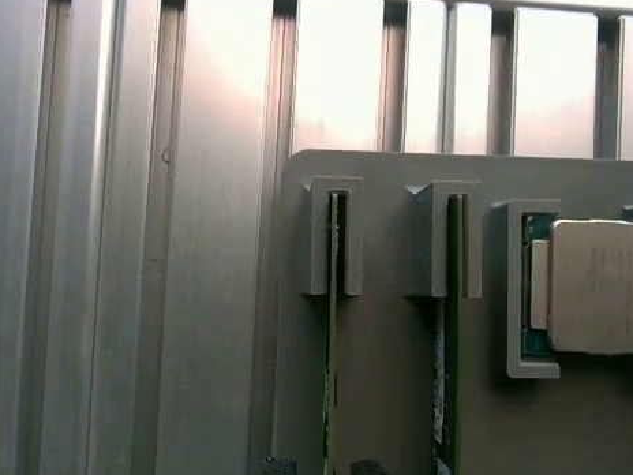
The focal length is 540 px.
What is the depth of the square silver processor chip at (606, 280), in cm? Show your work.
True span ≈ 4.2 cm
Endpoints: (606, 221), (606, 354)
Span in the image = 354 − 221 = 133 px
Distance = focal length × true span ÷ span in the image = 540 × 4.2 ÷ 133 = 17.1 cm
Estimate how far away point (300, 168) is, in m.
0.18
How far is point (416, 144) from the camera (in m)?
0.19
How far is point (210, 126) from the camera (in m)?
0.19
